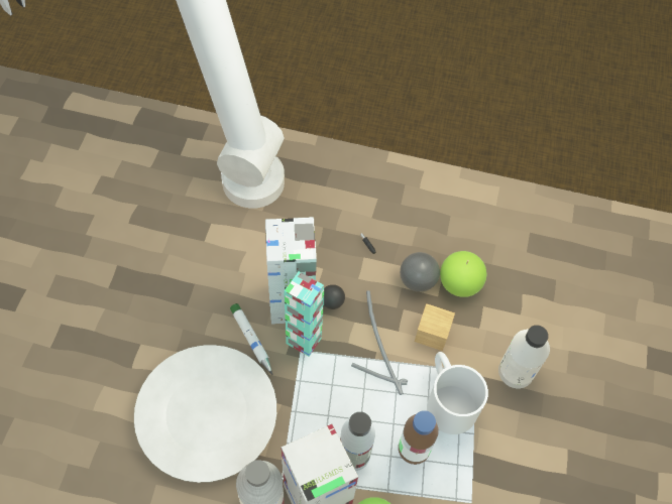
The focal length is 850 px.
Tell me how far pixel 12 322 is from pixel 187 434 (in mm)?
341

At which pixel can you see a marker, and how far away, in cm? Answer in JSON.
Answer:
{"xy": [250, 337], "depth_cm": 132.5}

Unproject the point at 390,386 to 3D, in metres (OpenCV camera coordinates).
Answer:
(0.085, 0.207, 1.308)

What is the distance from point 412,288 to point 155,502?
50.2 cm

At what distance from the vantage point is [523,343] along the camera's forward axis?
1.222 meters

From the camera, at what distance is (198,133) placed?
60.36 inches

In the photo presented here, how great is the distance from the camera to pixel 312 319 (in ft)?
3.995

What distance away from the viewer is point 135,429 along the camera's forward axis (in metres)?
1.248

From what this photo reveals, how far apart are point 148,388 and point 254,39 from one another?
1519mm

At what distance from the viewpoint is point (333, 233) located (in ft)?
4.725

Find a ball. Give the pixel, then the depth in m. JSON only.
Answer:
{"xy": [333, 296], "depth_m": 1.339}

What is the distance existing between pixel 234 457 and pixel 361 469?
186mm

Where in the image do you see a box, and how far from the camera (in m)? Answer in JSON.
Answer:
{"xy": [319, 478], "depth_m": 1.041}

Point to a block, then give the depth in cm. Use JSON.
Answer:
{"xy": [434, 327], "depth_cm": 131.0}

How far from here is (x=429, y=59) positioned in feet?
8.291

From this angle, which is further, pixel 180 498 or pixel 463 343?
pixel 463 343

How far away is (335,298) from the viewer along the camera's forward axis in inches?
52.73

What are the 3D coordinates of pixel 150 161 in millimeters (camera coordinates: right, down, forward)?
(-328, -160, 1499)

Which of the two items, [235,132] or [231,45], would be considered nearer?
[231,45]

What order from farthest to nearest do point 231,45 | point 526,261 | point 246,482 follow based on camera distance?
point 526,261, point 231,45, point 246,482

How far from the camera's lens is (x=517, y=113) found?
2.438m
